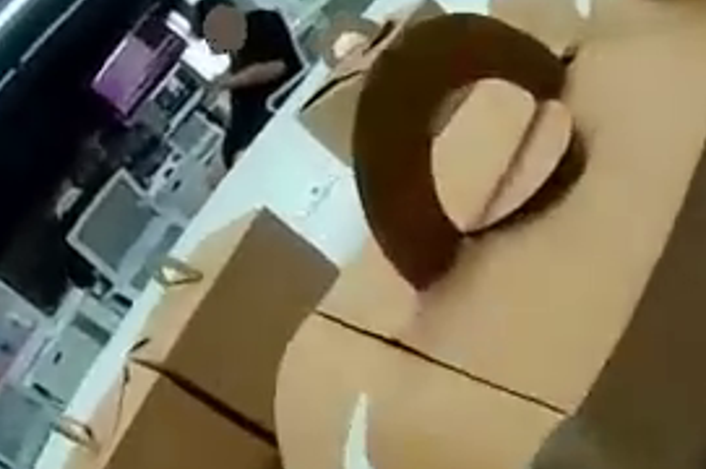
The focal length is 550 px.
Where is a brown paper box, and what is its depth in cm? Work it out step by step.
Location: (233, 308)
Edge pixels: (200, 393), (270, 214)
Apparent size = √((270 − 200)² + (393 − 214)²) = 192 px
True size ≈ 9.8 cm
Distance = focal length × true size / apparent size = 550 × 9.8 / 192 = 28.1 cm
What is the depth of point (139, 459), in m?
0.24
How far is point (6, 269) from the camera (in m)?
4.27
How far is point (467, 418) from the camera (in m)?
0.09
